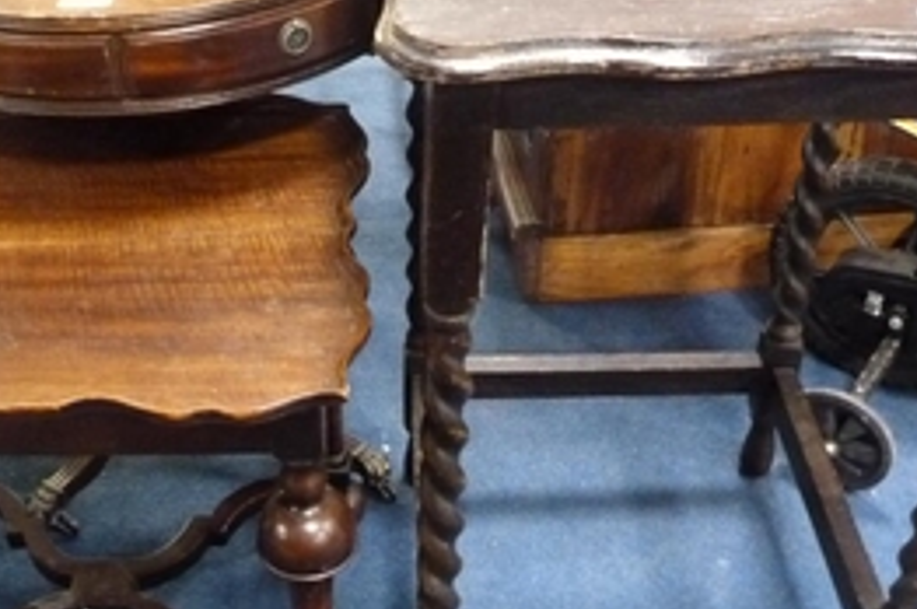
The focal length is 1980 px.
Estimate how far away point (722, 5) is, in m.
1.523
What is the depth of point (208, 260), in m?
1.732
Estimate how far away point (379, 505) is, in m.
2.248
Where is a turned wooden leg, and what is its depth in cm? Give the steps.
Position in the image: (792, 292)
Edge pixels: (754, 474), (827, 124)
Size in the image = √((827 − 754)² + (474 − 124)²) = 358 px
Physical size ≈ 38.5 cm
Distance = focal length × physical size / size in the image = 1980 × 38.5 / 358 = 212.9 cm
